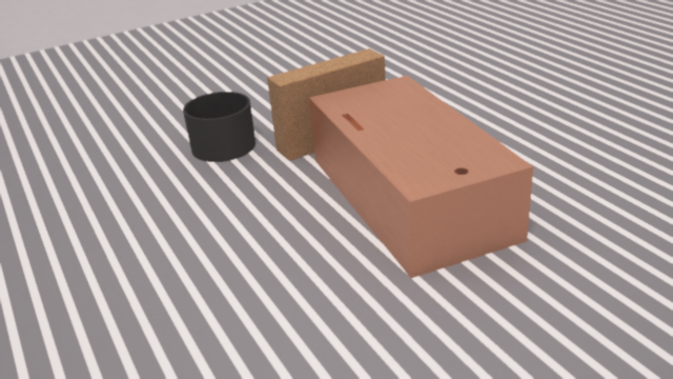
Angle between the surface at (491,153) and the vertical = 90 deg
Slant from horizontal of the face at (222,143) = 89 deg
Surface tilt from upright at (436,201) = 0 deg
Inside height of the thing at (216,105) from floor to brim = 1.3 inches
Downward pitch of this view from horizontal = 31 deg
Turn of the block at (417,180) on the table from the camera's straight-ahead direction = 20 deg
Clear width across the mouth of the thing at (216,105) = 1.8 inches
